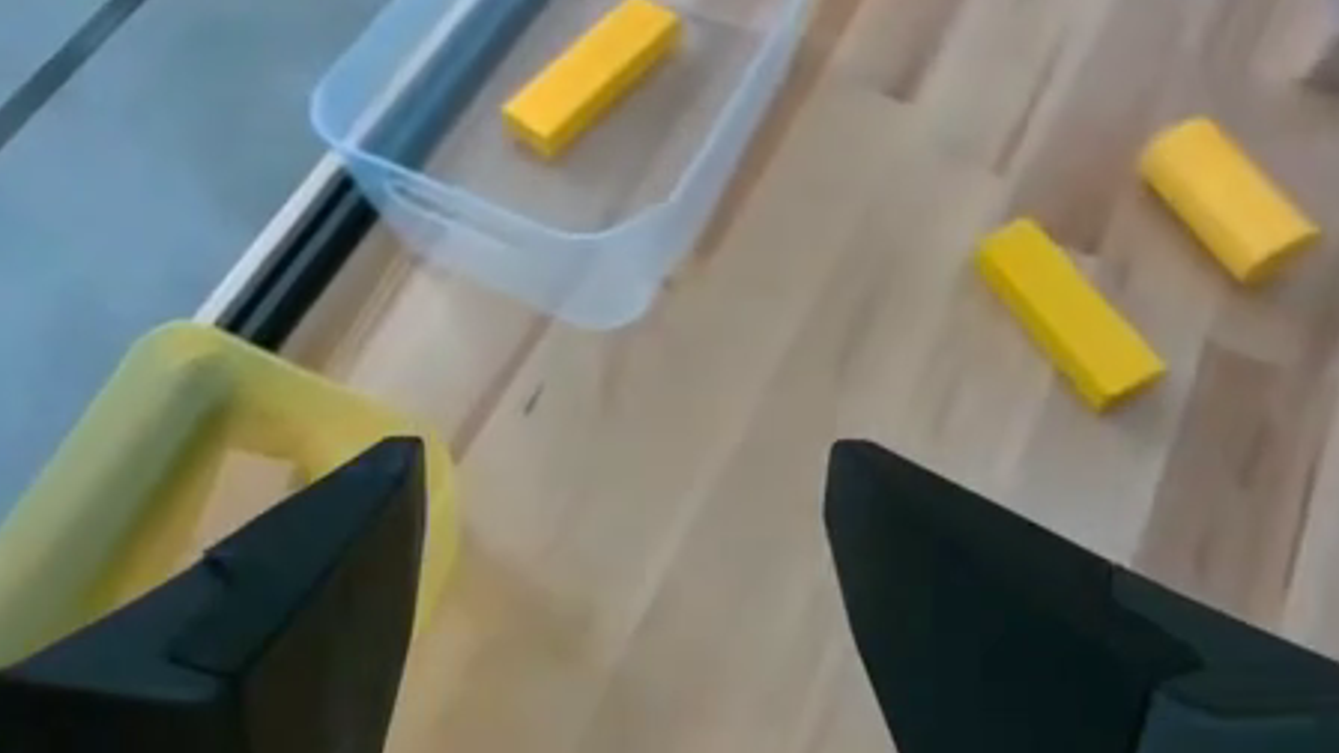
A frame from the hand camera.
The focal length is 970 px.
**Is the list [the yellow block at pixel 1223,195, the yellow bar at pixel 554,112] already sorted by image x from largest to smallest, with x growing rightward?**
yes

**Which way would a fan aimed from the yellow bar at the yellow block at pixel 1223,195 push the air, left or right as seen by the camera?**
right

